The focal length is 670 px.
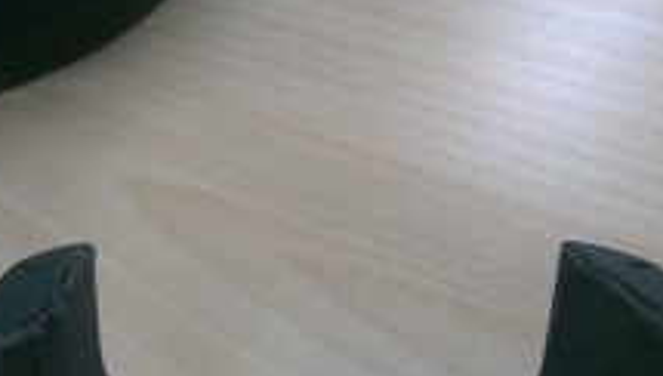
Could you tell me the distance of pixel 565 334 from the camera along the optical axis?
96 millimetres

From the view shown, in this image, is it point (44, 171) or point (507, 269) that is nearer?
point (507, 269)

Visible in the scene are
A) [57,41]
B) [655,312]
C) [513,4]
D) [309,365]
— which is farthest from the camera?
[513,4]

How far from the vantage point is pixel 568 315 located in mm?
95

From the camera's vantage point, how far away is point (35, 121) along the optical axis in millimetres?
189

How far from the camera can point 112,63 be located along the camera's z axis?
20.6cm

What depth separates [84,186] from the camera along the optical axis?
0.17m

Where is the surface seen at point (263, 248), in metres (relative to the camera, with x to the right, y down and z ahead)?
(-0.017, 0.015, 0.159)

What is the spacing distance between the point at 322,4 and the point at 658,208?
0.387ft

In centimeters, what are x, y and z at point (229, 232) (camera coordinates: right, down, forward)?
(-2.5, 1.1, 16.3)

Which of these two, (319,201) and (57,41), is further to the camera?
(57,41)

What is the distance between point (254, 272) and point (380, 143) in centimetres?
5.2

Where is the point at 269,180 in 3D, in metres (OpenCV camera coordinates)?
(-0.016, -0.002, 0.174)

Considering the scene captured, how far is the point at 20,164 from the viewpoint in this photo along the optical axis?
0.18 metres

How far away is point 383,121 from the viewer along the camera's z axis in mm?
187

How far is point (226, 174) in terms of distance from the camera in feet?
0.57

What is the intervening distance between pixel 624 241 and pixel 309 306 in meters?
0.07

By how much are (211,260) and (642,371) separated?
0.329ft

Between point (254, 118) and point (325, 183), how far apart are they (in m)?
0.03

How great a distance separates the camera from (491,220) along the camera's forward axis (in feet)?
0.54

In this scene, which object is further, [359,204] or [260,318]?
[359,204]

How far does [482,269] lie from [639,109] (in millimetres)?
71

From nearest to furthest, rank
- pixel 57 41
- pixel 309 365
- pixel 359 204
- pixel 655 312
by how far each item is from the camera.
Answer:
pixel 655 312 → pixel 309 365 → pixel 359 204 → pixel 57 41
